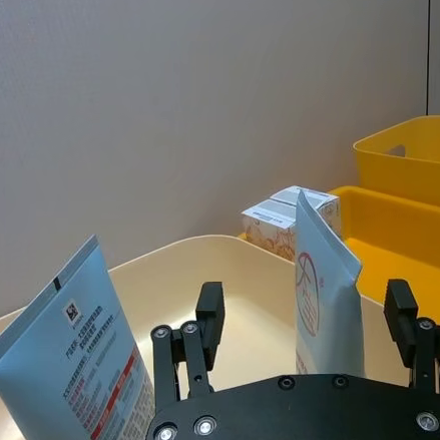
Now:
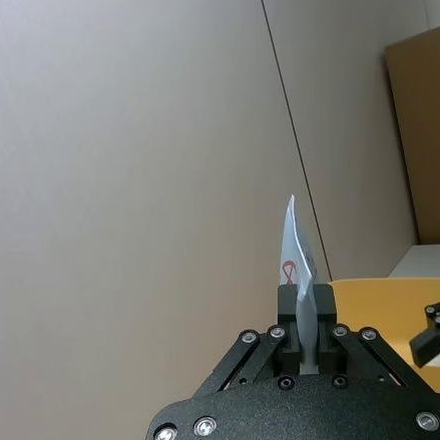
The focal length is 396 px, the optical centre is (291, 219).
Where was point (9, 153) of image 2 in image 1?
out of view
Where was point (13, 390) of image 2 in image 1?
[93, 70]
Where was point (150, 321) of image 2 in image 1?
[233, 67]
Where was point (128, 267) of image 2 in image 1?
out of view
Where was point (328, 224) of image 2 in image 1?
out of view
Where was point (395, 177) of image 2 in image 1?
out of view
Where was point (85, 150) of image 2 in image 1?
out of view
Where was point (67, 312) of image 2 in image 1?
[151, 14]
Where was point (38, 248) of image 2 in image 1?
out of view
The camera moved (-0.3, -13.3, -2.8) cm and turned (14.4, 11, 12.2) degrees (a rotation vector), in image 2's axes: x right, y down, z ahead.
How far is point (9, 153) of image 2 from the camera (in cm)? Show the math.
Same point in image 1: out of view, so can't triangulate
Depth ~ 31.4 cm
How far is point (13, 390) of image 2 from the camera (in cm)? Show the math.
Same point in image 1: (93, 70)
Lens distortion: small
Corrected for the turn = (93, 70) rotated by (-14.4, -11, -12.2) degrees = (-19, 220)
Disparity in y = 220 - 390 = -170 px
Pixels from centre = 220 - 219 = 1 px
Depth = (focal length * move down - pixels from centre * move ahead) / disparity = (396 * (-13.3) - 1 * (-2.8)) / (-170) = (-5266.8 - (-2.8)) / (-170) = -5264 / (-170) = 31.0 cm
